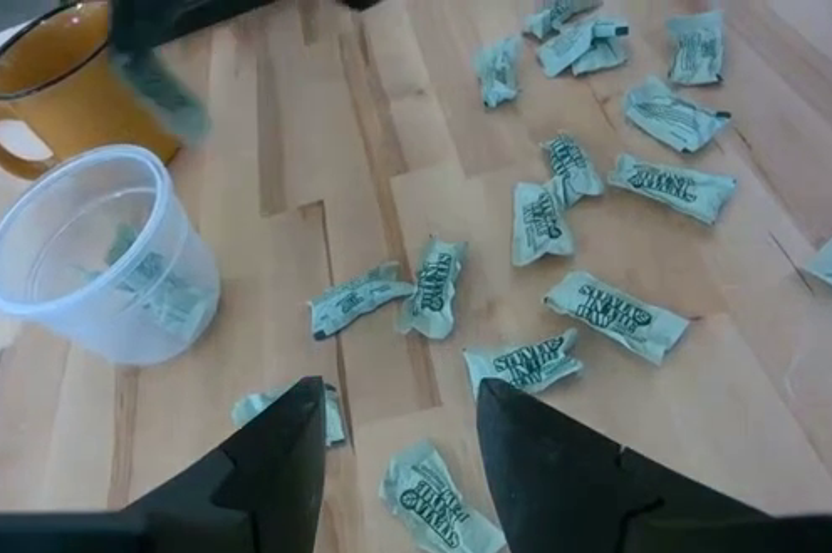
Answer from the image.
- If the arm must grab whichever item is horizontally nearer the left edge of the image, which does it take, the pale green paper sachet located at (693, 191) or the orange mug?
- the orange mug
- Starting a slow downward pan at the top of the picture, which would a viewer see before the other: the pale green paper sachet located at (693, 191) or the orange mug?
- the orange mug
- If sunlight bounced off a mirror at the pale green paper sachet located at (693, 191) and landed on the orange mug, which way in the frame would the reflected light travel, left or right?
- left
